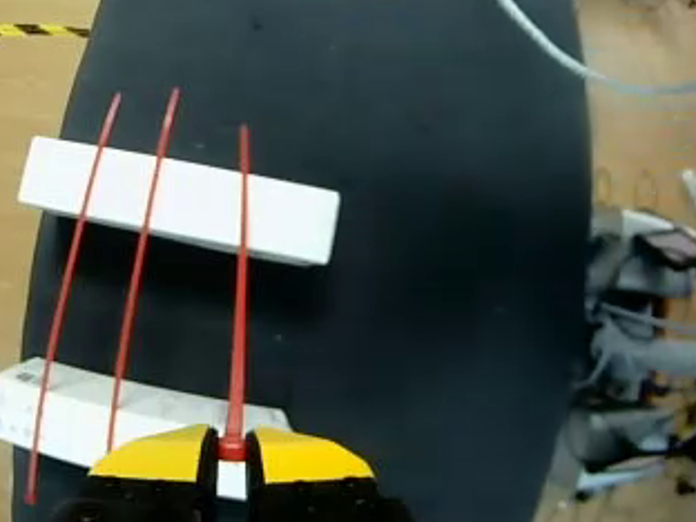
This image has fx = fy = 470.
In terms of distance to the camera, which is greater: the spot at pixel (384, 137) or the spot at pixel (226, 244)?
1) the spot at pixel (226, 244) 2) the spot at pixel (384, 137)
2
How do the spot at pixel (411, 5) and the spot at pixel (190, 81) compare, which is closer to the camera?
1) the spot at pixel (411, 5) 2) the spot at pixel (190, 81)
2
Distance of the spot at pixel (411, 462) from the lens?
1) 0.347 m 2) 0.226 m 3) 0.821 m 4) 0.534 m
4
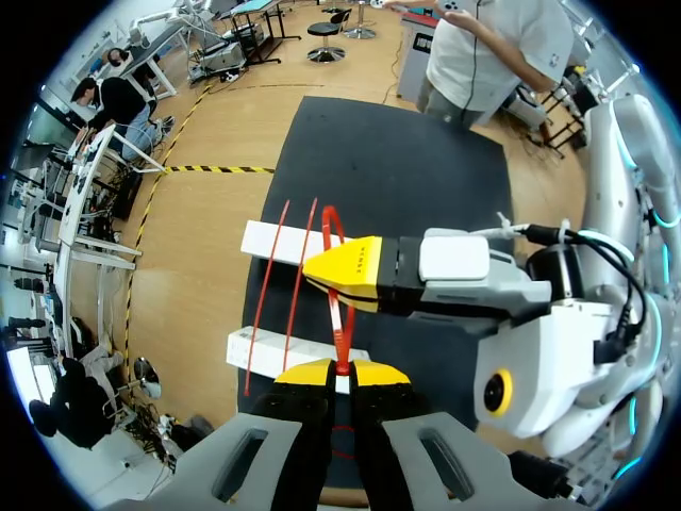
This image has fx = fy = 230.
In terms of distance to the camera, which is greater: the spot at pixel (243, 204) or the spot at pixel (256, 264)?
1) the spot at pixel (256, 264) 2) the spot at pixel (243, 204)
2
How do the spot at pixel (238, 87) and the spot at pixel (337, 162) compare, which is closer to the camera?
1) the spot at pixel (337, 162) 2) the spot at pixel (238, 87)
1
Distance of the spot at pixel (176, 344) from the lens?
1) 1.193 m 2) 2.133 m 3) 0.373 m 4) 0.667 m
1
